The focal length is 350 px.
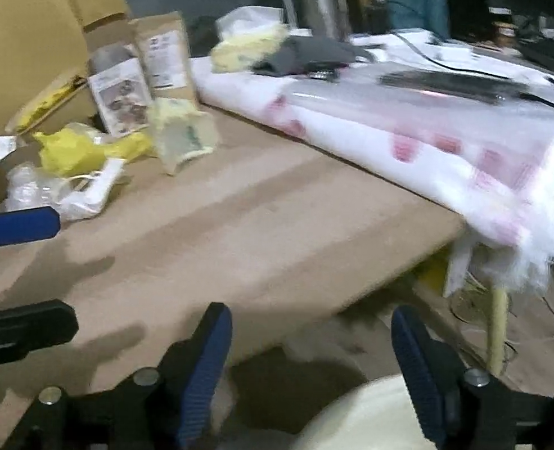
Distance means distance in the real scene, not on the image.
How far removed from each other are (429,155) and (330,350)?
0.800 meters

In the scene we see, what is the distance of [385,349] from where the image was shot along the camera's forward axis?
35.16 inches

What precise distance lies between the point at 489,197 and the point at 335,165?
0.475 ft

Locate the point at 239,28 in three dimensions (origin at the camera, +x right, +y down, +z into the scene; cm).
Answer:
(-7.5, -35.1, 54.5)

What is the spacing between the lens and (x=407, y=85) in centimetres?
31.4

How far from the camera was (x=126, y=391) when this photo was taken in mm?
71

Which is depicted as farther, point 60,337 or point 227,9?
point 227,9

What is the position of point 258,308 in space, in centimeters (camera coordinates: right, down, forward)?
(-1.2, 5.1, 20.5)

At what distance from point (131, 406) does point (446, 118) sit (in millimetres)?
278

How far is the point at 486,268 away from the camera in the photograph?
0.247m

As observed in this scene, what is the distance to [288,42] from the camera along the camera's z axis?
44.8 cm

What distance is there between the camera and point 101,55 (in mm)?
498

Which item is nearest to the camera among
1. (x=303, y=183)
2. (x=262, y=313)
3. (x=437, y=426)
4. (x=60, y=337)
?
(x=437, y=426)

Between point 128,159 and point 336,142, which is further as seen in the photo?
point 128,159

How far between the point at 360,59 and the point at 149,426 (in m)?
0.523

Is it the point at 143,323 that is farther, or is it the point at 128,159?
the point at 128,159

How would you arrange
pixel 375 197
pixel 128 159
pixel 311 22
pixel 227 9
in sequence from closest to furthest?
pixel 375 197, pixel 128 159, pixel 311 22, pixel 227 9

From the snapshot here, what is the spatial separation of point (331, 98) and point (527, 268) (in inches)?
9.60

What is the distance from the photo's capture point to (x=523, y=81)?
1.044ft

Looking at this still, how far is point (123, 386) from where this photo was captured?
0.074m

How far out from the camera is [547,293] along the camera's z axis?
85.3 centimetres

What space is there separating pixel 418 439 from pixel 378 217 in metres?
0.218

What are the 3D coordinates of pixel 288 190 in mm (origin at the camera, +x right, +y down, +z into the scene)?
(10, -30, 298)
